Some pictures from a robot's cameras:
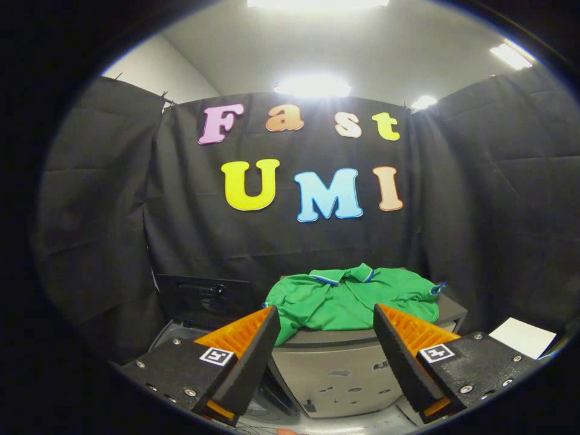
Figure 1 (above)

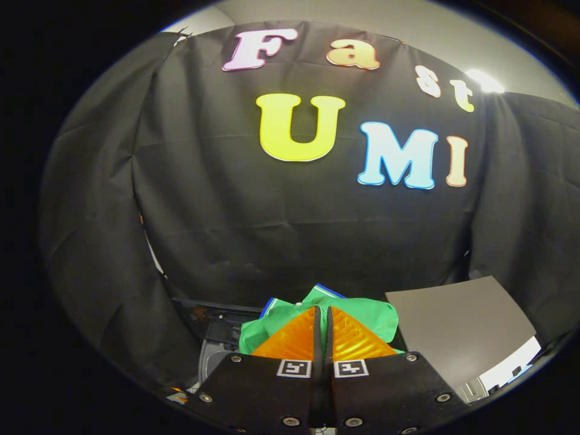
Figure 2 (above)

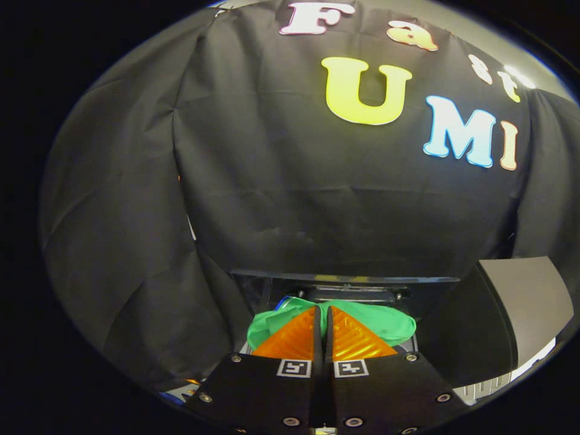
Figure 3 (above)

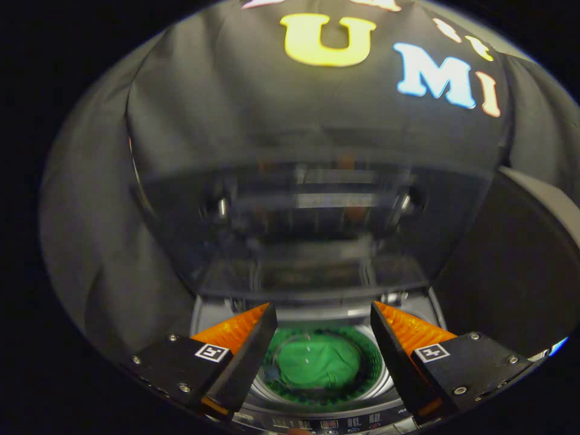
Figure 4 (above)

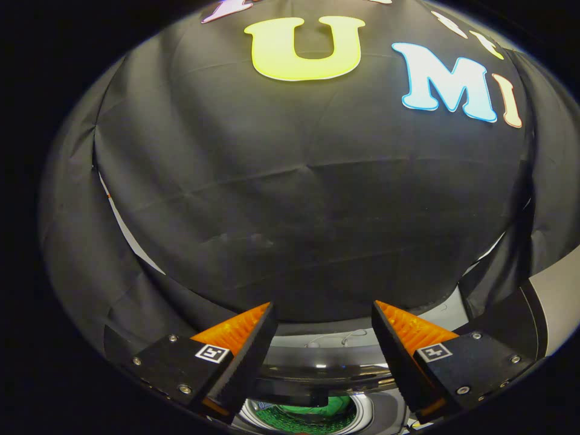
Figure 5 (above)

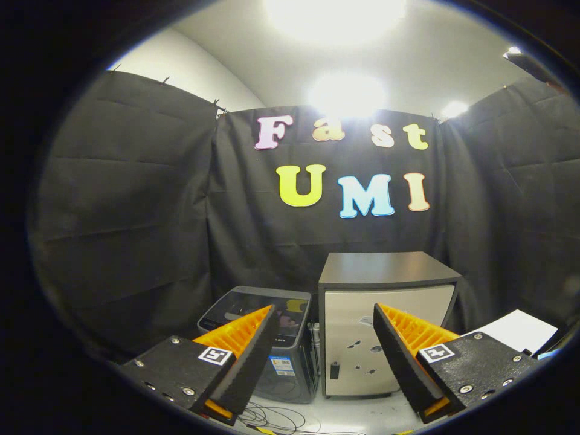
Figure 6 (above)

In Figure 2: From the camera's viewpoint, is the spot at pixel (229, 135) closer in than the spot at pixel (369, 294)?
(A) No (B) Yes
B
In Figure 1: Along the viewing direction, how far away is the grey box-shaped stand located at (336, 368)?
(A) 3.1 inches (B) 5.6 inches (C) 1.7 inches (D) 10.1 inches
D
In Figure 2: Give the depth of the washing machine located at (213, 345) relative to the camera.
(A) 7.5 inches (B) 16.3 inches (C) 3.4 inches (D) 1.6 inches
B
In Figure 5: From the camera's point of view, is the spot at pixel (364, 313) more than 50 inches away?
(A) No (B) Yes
A
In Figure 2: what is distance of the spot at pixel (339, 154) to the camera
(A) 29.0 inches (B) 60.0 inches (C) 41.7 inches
A
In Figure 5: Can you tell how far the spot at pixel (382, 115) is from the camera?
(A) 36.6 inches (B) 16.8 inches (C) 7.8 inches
B
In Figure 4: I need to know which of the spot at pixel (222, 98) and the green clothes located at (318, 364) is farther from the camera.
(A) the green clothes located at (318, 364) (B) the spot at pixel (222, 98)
B
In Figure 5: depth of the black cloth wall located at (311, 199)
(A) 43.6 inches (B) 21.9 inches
B
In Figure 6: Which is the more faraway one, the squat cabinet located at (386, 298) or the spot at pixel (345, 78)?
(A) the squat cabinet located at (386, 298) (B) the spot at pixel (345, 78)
B
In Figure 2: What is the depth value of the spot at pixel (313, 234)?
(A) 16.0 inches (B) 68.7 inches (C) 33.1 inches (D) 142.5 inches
C
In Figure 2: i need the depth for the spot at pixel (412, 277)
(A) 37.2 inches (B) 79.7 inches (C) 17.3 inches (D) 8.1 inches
A
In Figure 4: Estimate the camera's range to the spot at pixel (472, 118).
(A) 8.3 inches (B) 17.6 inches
B
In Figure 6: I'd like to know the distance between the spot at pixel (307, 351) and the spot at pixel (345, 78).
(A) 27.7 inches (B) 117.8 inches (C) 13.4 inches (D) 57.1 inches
B
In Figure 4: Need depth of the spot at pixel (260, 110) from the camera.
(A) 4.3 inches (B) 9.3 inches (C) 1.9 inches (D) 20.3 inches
D
